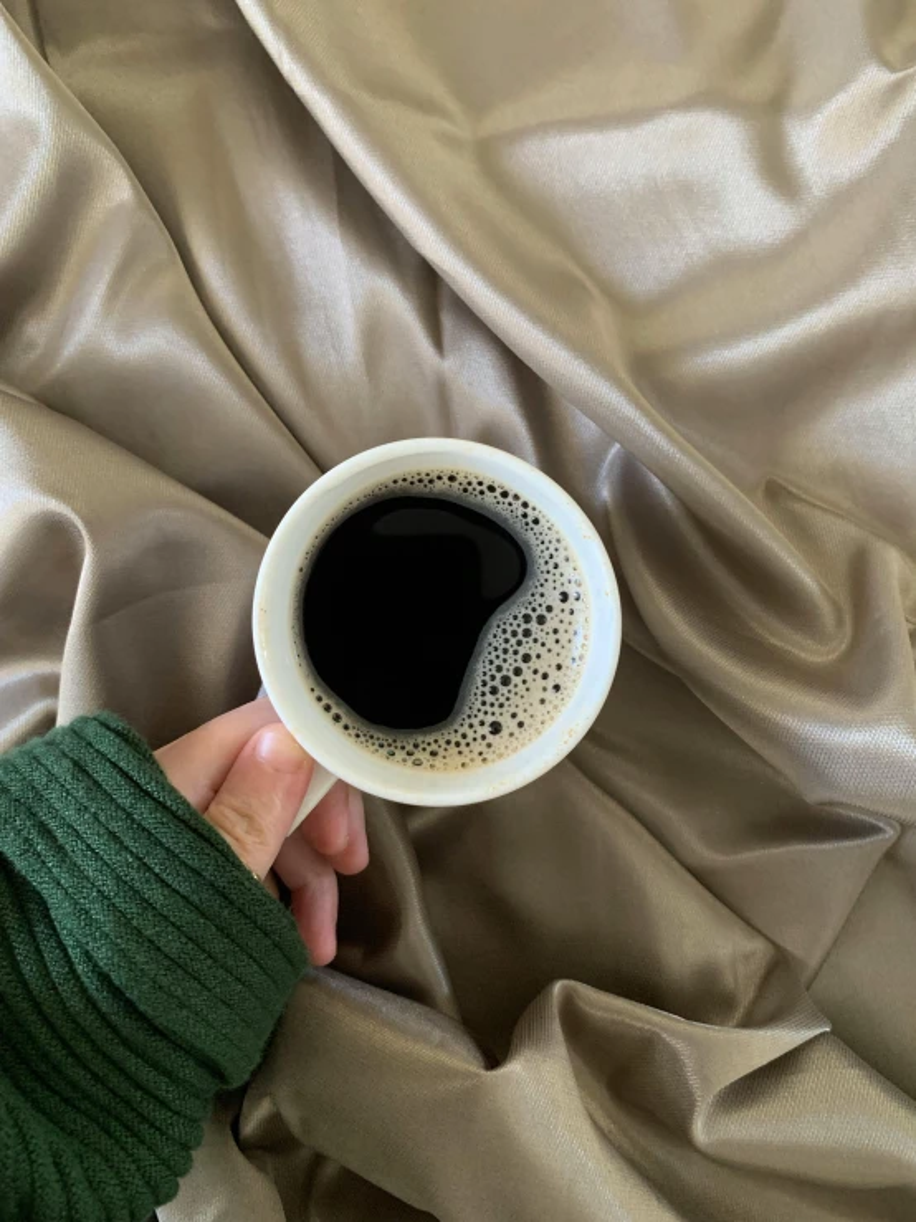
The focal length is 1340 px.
The true width of the white ceramic cup near (296, 677) is 8.0 cm.
The cup of coffee near (435, 624) is roughly 8.7 cm across.
Measured point to point, the white ceramic cup near (296, 677) and the cup of coffee near (435, 624) are 5.3 cm apart.
